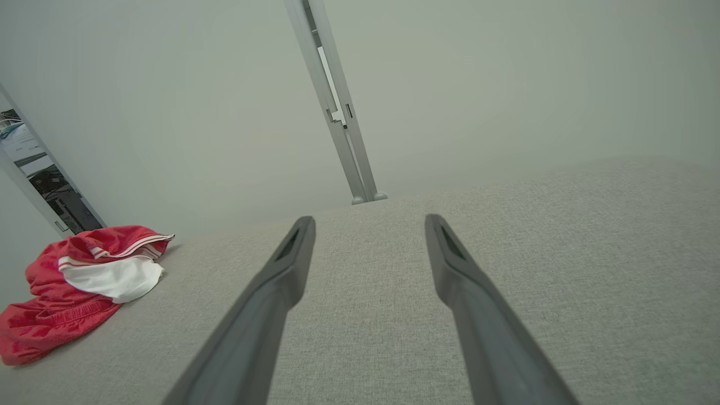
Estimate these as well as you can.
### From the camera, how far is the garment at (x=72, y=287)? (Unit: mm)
410 millimeters.

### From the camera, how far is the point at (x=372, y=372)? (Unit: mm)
224 millimeters.

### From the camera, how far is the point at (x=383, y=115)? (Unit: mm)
716 millimeters.

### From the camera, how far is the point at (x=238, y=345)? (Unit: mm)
62 millimeters.

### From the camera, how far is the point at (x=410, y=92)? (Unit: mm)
679 millimeters.

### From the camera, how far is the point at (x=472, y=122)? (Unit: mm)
692 millimeters.

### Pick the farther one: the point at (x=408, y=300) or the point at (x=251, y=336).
The point at (x=408, y=300).

